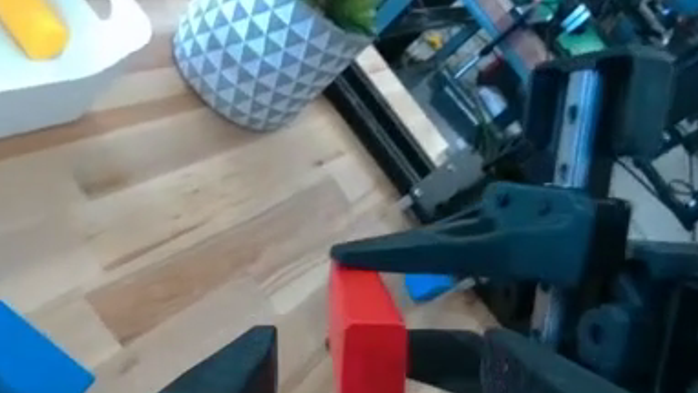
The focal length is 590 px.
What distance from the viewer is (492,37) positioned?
163.5 cm

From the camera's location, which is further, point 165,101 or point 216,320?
point 165,101

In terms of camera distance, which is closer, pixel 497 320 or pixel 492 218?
pixel 492 218

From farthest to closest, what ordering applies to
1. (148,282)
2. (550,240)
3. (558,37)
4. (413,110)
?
(558,37) → (413,110) → (148,282) → (550,240)

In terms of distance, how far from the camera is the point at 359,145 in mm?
654

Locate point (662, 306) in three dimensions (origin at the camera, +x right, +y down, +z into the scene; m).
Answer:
(0.104, 0.037, 0.196)

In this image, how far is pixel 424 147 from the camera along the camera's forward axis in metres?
0.757

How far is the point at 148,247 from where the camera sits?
1.280 ft

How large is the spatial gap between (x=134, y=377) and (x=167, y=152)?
18.4 cm

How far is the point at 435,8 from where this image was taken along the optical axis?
8.559ft

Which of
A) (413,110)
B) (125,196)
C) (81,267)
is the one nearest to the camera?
(81,267)

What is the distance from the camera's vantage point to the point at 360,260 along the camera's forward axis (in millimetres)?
211

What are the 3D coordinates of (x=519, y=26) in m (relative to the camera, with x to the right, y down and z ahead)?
(0.449, -0.444, 1.614)

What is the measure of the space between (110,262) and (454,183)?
416mm

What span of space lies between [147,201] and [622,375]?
324 millimetres

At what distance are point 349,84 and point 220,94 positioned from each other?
220mm

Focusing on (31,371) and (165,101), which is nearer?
(31,371)

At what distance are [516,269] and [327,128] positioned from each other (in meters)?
0.447

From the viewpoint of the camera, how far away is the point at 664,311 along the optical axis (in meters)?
0.194

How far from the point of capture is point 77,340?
1.054 ft

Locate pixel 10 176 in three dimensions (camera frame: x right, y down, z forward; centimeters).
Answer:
(-20.3, -1.2, 35.2)

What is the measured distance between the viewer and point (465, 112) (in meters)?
2.919
